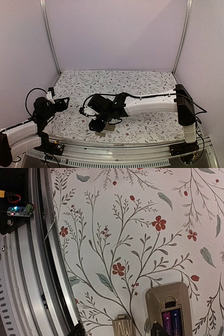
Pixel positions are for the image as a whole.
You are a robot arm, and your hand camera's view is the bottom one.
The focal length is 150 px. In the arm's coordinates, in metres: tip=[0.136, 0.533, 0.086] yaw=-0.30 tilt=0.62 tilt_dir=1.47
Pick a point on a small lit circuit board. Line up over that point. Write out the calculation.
Small lit circuit board: pixel (19, 209)
Spot straight below the gripper: (125, 309)
Error right in the picture ≈ -0.165 m
Error up in the picture ≈ 0.146 m
Picture right, in the arm's axes = (cos(yaw), sin(yaw)) = (cos(-0.30), sin(-0.30)) = (0.955, -0.296)
Picture up, in the arm's axes = (-sin(yaw), cos(yaw)) = (0.296, 0.955)
Move = error right × picture right + error up × picture up = -0.165 × (0.955, -0.296) + 0.146 × (0.296, 0.955) = (-0.114, 0.188) m
Goal = tip + move = (0.136, 0.533) + (-0.114, 0.188) = (0.022, 0.721) m
Length of the move = √((-0.114)² + 0.188²) = 0.220 m
Lined up already (within 0.02 m)? 0.220 ≥ 0.02, so no
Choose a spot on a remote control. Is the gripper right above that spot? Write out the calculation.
Remote control: pixel (155, 309)
Spot straight below the gripper: (125, 309)
Error right in the picture ≈ 0.033 m
Error up in the picture ≈ 0.002 m
Picture right, in the arm's axes = (cos(yaw), sin(yaw)) = (cos(-0.30), sin(-0.30)) = (0.955, -0.296)
Picture up, in the arm's axes = (-sin(yaw), cos(yaw)) = (0.296, 0.955)
Move = error right × picture right + error up × picture up = 0.033 × (0.955, -0.296) + 0.002 × (0.296, 0.955) = (0.032, -0.008) m
Goal = tip + move = (0.136, 0.533) + (0.032, -0.008) = (0.168, 0.525) m
Length of the move = √(0.032² + (-0.008)²) = 0.033 m
Lined up (within 0.02 m)? 0.033 ≥ 0.02, so no
